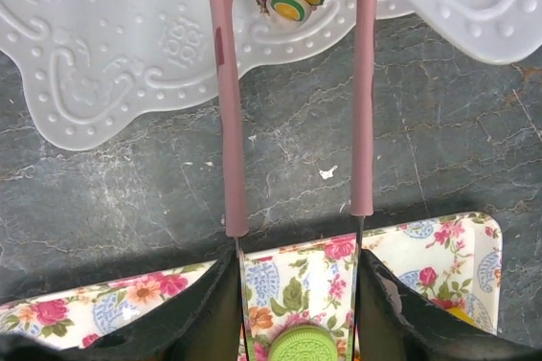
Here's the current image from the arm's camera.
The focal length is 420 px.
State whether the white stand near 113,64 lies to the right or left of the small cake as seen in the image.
Left
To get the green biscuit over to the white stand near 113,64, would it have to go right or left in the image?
Left
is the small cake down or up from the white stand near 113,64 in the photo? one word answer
Up
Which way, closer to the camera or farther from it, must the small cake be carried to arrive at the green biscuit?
Farther
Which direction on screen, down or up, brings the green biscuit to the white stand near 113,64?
Up
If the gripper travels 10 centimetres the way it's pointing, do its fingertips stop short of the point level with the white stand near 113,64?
Nope
